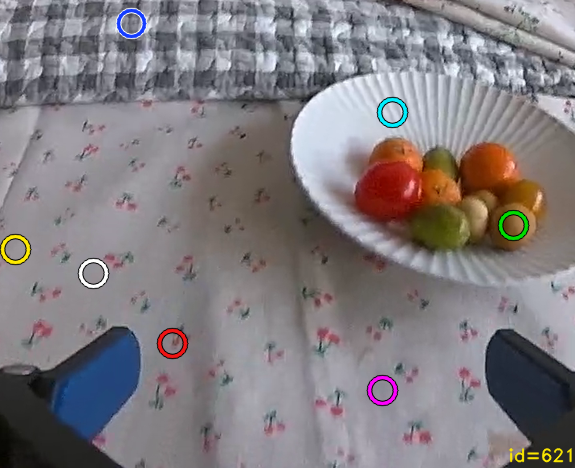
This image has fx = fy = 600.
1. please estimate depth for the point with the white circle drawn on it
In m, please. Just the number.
0.332
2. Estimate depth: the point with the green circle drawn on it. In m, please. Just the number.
0.326
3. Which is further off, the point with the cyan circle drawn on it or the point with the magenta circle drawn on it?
point with the cyan circle drawn on it
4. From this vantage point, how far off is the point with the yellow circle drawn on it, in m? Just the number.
0.339
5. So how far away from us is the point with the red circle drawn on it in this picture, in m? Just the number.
0.302
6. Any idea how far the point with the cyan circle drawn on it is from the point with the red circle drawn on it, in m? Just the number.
0.233
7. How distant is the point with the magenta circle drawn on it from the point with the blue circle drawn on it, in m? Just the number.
0.338
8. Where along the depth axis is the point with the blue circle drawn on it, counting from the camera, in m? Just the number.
0.447
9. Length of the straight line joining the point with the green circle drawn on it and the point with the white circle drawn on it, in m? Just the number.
0.242
